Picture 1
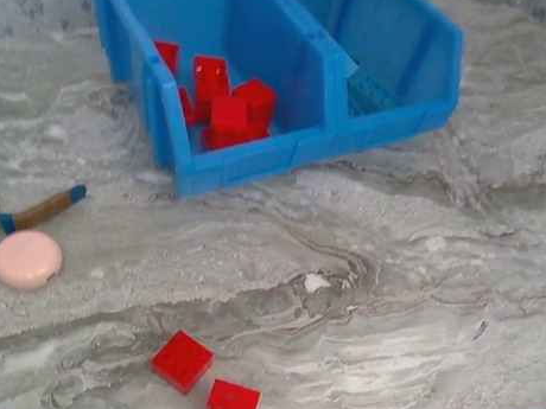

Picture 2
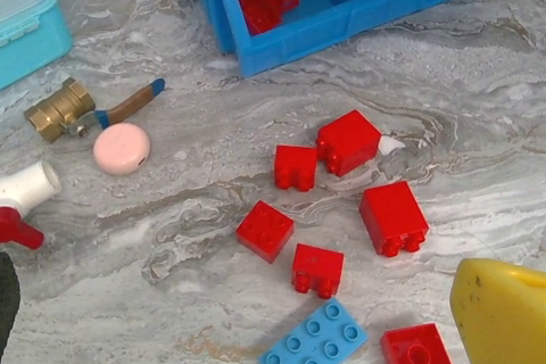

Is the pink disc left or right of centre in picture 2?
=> left
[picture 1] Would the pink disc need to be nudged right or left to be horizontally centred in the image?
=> right
